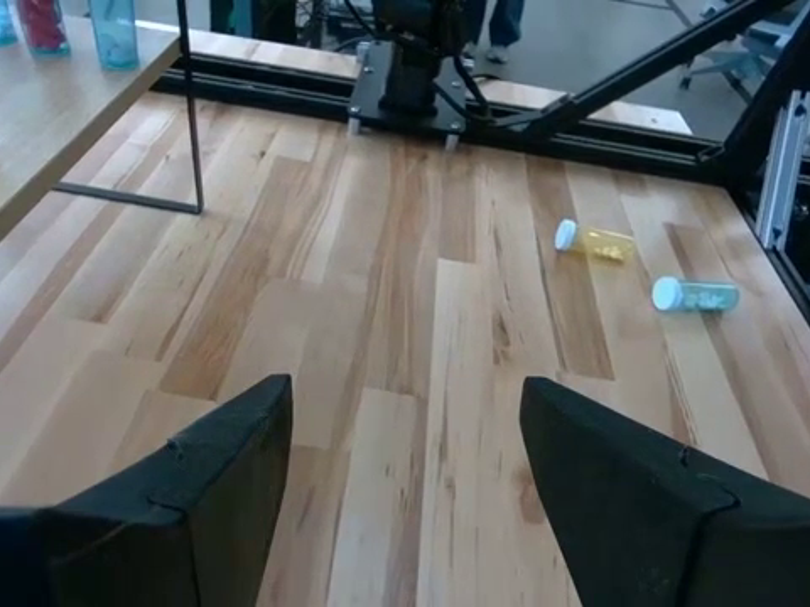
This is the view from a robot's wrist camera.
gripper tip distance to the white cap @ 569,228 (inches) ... 16.1
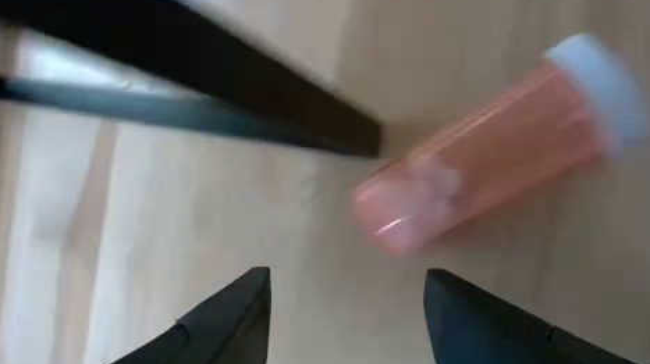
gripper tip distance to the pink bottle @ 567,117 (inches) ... 2.6
